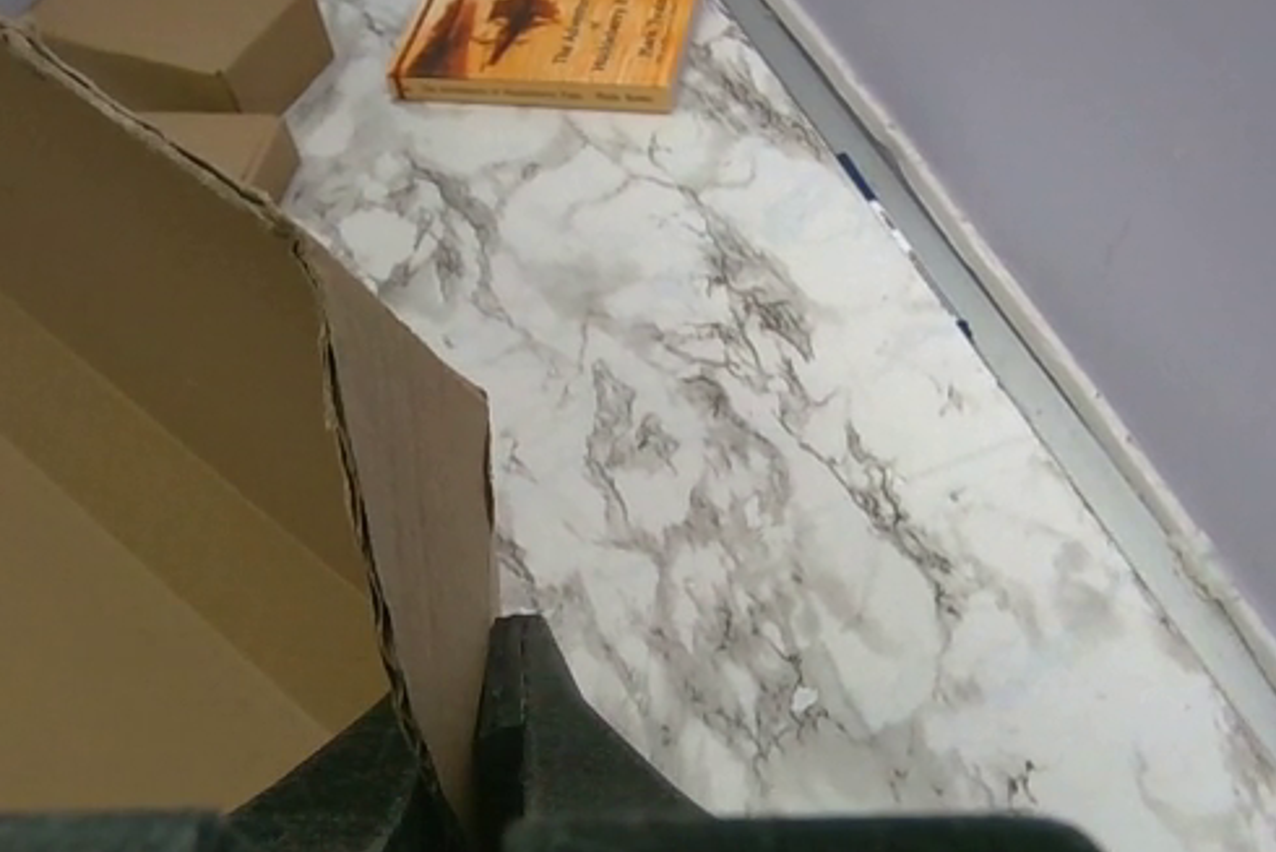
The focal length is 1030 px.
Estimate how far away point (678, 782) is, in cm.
39.1
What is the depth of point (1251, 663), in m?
0.387
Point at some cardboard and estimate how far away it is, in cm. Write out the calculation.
Pixel: (175, 32)
Opposite edges: (36, 7), (324, 65)
Apparent span = sqrt((324 - 36)**2 + (65 - 7)**2) = 294 px
Physical span ~ 19.5 cm
Distance from the camera = focal length * physical span / apparent span = 1030 * 19.5 / 294 = 68.3 cm
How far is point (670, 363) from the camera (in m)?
0.496
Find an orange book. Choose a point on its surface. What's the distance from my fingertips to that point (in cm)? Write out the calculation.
Where the fingertips would meet: at (489, 631), depth ~ 14.9 cm
Orange book: at (498, 32), depth ~ 62.3 cm
Forward = object depth - fingertip depth = 62.3 - 14.9 = 47.4 cm
Right of the fingertips ~ -1.6 cm
Down from the fingertips ~ -30.7 cm
Distance = sqrt(forward**2 + right**2 + down**2) = sqrt(47.4**2 + (-1.6)**2 + (-30.7)**2) = 56.5 cm
